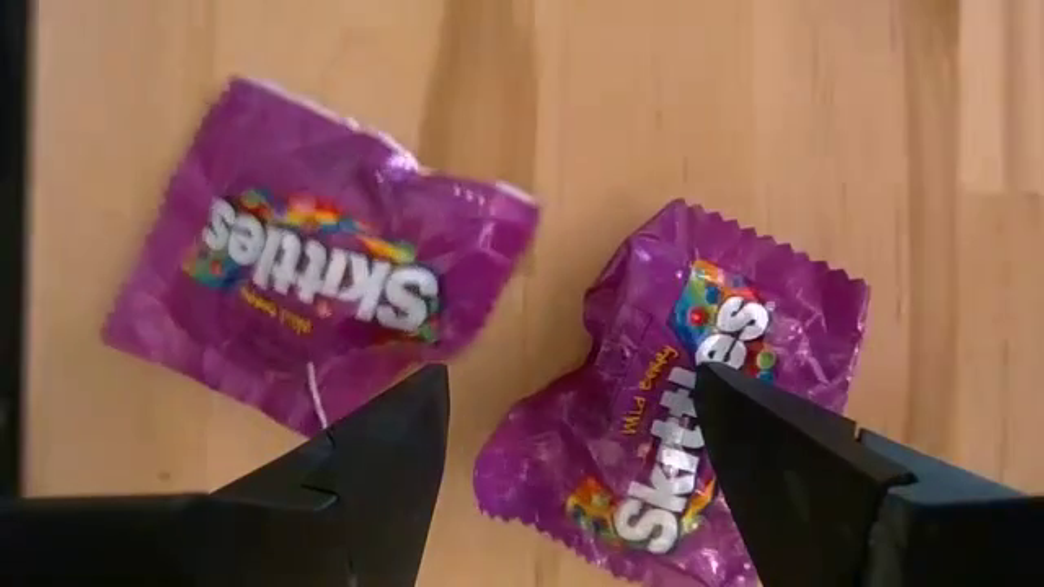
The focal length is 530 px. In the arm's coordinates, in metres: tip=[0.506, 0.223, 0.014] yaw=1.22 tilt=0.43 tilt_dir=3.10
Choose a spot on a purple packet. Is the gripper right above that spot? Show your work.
Purple packet: pixel (328, 260)
Where the gripper would land: (584, 381)
Error right in the image ~ -0.056 m
Error up in the image ~ 0.026 m
Image right, in the arm's axes = (cos(yaw), sin(yaw)) = (cos(1.22), sin(1.22)) = (0.344, 0.939)
Image up, in the arm's axes = (-sin(yaw), cos(yaw)) = (-0.939, 0.344)
Move = error right * image right + error up * image up = -0.056 * (0.344, 0.939) + 0.026 * (-0.939, 0.344) = (-0.044, -0.044) m
Goal = tip + move = (0.506, 0.223) + (-0.044, -0.044) = (0.462, 0.179) m
Distance to move = sqrt((-0.044)**2 + (-0.044)**2) = 0.062 m
Lined up (within 0.02 m)? 0.062 >= 0.02, so no
